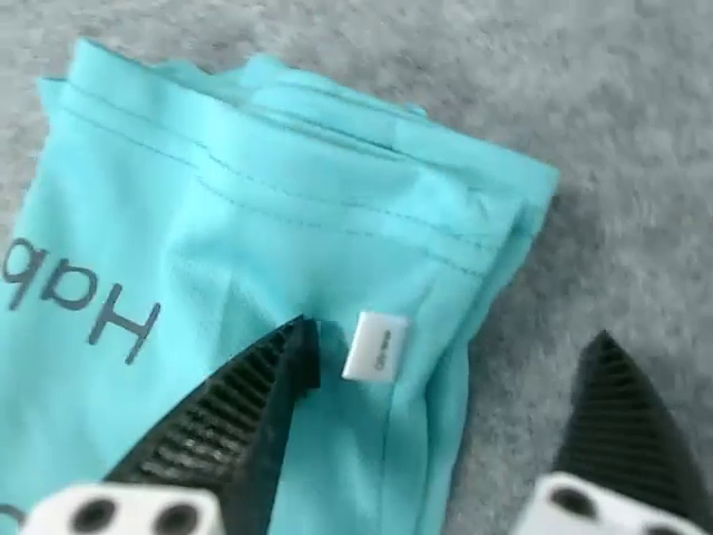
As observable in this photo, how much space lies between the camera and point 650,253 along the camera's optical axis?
135 mm

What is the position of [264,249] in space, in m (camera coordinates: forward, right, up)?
(0.137, -0.023, 0.003)

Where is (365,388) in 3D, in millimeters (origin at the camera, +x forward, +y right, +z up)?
(130, 4, -33)

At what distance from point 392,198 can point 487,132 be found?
40mm

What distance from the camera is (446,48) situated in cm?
15.5

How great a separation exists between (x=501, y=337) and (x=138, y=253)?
106 millimetres

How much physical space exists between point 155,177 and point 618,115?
13.2 centimetres

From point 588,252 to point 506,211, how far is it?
0.032 metres

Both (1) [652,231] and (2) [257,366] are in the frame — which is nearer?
(2) [257,366]

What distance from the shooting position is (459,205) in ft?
0.413

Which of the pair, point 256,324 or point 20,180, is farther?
point 20,180

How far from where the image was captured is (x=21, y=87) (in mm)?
195

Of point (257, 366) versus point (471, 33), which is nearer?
point (257, 366)

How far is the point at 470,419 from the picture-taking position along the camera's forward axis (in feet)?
0.466

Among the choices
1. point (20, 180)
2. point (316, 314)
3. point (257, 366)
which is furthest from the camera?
point (20, 180)

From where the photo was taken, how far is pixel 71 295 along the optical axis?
0.492 ft

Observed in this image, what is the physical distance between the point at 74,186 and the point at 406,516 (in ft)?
0.436

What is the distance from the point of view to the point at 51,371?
0.495 ft

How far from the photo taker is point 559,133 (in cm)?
14.4

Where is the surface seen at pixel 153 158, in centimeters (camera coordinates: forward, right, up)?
(14.8, -5.7, 2.9)

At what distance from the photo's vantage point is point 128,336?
14.7cm

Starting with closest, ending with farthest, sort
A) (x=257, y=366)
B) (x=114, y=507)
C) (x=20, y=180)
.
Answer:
1. (x=114, y=507)
2. (x=257, y=366)
3. (x=20, y=180)

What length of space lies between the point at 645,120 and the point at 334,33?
9.6cm
